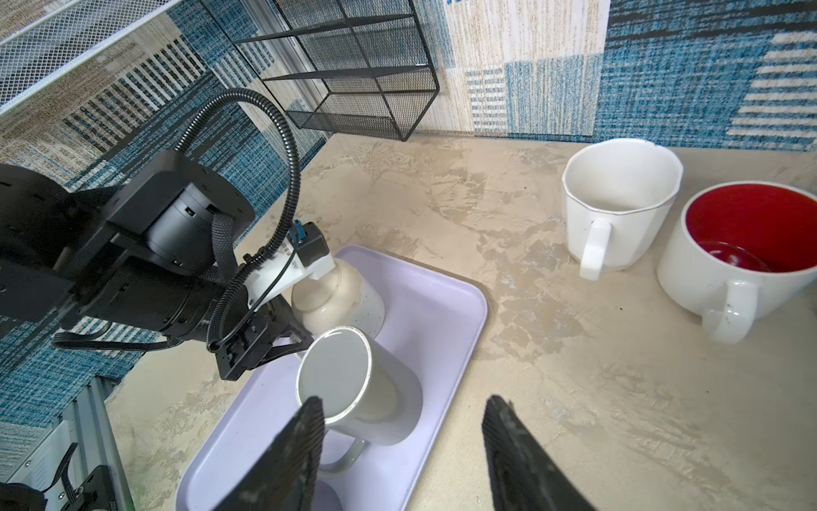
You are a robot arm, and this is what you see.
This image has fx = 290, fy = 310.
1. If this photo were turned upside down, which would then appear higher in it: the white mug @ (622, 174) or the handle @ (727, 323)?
the handle
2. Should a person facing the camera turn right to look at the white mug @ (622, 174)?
no
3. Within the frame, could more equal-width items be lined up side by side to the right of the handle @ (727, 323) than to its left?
no
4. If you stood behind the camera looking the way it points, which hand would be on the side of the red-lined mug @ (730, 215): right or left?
right
